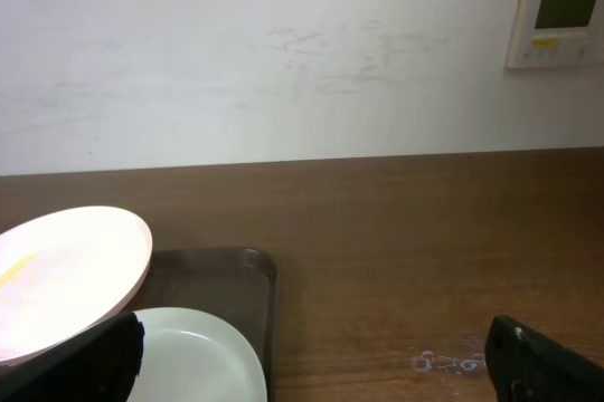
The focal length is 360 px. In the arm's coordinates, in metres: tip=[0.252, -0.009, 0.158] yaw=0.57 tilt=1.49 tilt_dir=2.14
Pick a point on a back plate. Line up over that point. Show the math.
Back plate: at (47, 279)
Spot straight below the gripper: below the picture
Gap right in the picture ≈ -0.281 m
Gap up in the picture ≈ 0.217 m
Picture right, in the arm's axes = (cos(yaw), sin(yaw)) = (cos(0.57), sin(0.57)) = (0.842, 0.540)
Picture up, in the arm's axes = (-sin(yaw), cos(yaw)) = (-0.540, 0.842)
Move = gap right × picture right + gap up × picture up = -0.281 × (0.842, 0.540) + 0.217 × (-0.540, 0.842) = (-0.354, 0.031) m
New position = tip + move = (0.252, -0.009) + (-0.354, 0.031) = (-0.102, 0.022) m
Distance to move = √((-0.354)² + 0.031²) = 0.355 m
Lined up already (within 0.02 m)? 0.355 ≥ 0.02, so no
